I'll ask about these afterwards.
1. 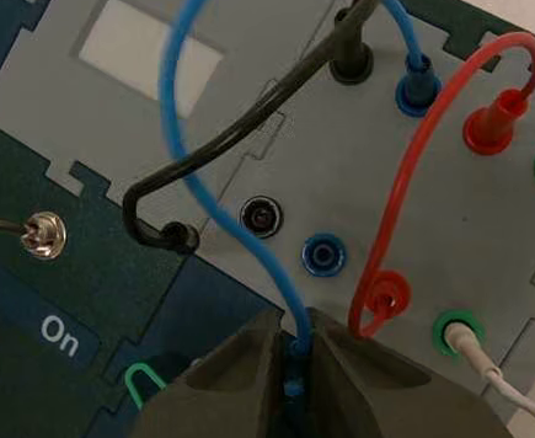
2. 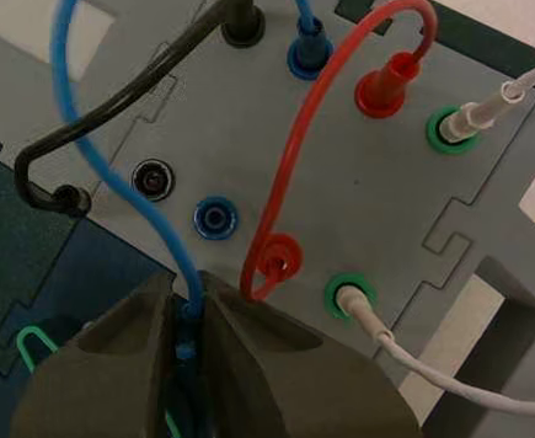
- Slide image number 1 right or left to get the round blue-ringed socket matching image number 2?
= left
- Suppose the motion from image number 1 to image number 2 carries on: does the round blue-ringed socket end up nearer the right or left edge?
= left
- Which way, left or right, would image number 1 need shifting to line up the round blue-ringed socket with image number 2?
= left
